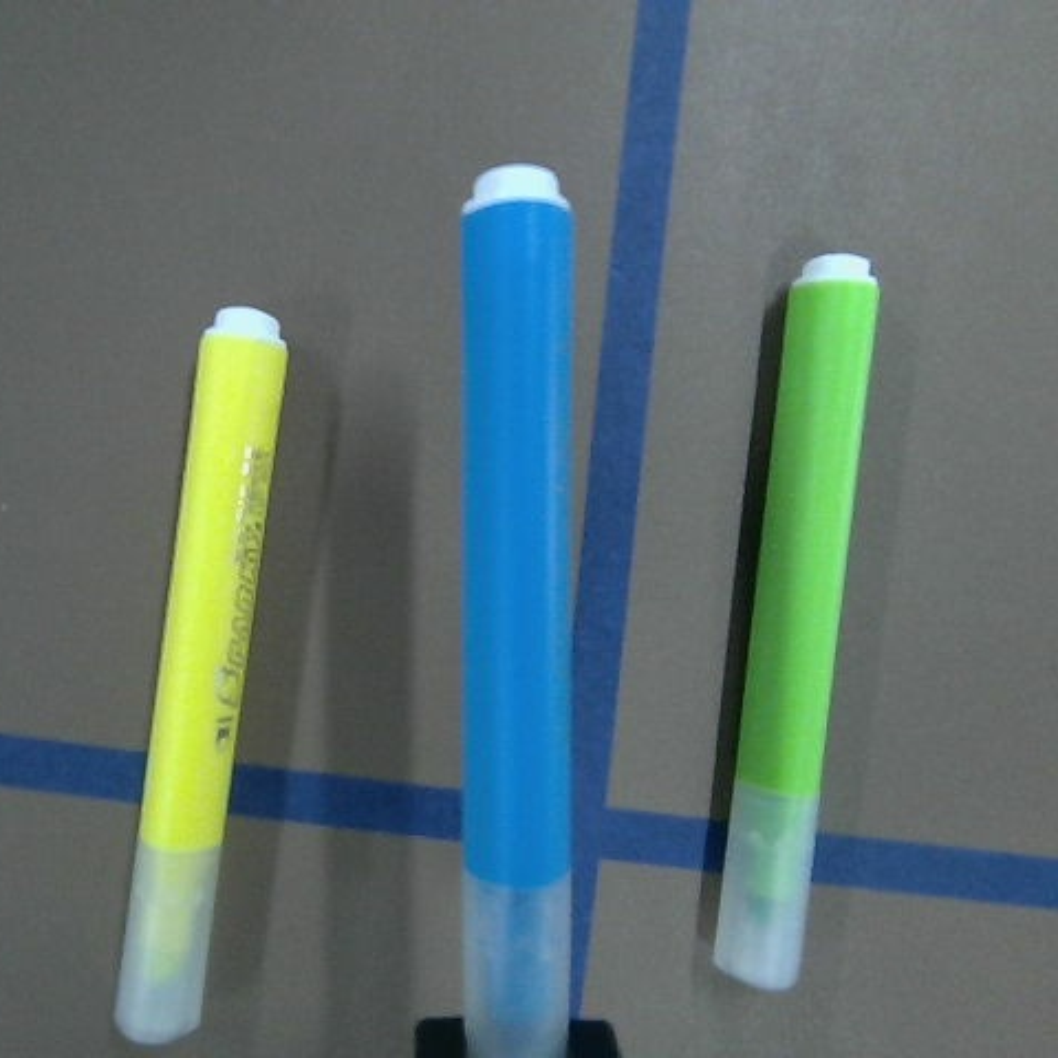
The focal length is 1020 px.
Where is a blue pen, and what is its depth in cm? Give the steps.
Pixel: (516, 214)
Endpoints: (466, 611), (567, 611)
Apparent span = 567 - 466 = 101 px
Physical span: about 1.3 cm
Depth = focal length * physical span / apparent span = 1020 * 1.3 / 101 = 13.1 cm
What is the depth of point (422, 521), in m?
0.19
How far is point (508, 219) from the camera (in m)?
0.12
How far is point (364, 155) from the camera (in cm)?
19.4
